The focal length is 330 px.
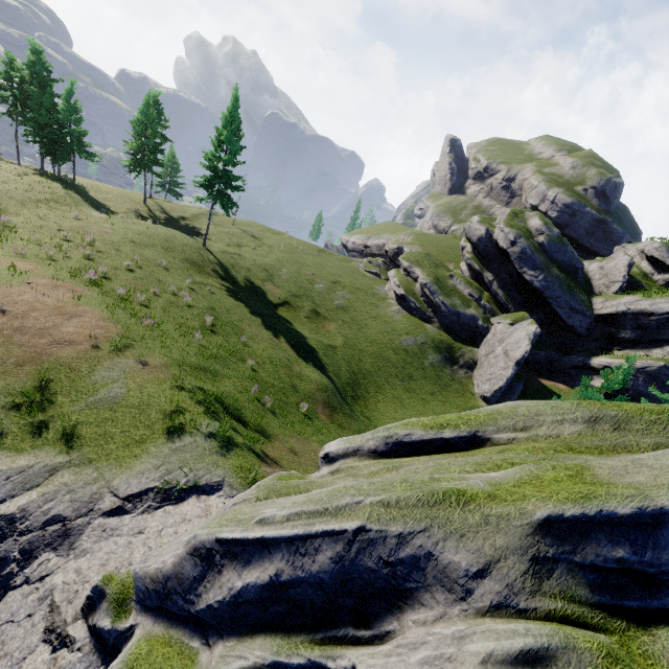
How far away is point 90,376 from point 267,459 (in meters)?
7.59

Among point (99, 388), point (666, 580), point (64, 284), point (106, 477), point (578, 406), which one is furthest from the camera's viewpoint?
point (64, 284)

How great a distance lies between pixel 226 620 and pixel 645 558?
5.64m

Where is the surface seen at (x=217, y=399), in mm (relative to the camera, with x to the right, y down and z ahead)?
(-5188, 2908, 14891)

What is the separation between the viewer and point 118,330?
15930mm

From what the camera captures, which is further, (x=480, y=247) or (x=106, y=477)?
(x=480, y=247)

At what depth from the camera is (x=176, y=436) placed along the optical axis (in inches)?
457

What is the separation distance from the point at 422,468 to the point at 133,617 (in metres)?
6.32

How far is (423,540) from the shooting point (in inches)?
161

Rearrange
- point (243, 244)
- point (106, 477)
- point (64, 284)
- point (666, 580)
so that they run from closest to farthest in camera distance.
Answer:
point (666, 580) < point (106, 477) < point (64, 284) < point (243, 244)

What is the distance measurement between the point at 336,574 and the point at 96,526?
324 inches

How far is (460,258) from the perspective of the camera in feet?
162

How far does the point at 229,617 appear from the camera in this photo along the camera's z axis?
204 inches

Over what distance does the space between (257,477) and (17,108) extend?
55.1 m

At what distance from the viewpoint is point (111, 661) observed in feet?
22.3

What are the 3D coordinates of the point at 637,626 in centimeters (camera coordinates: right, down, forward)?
(309, 298, 342)

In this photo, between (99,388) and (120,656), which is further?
(99,388)

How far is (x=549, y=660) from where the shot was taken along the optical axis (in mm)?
3180

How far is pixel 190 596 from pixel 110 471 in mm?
6597

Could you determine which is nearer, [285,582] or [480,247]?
[285,582]

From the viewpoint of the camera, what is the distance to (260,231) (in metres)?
53.2

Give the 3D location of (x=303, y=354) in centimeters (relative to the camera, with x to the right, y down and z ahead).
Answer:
(-261, 173, 2831)

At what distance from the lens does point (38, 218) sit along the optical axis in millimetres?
26719
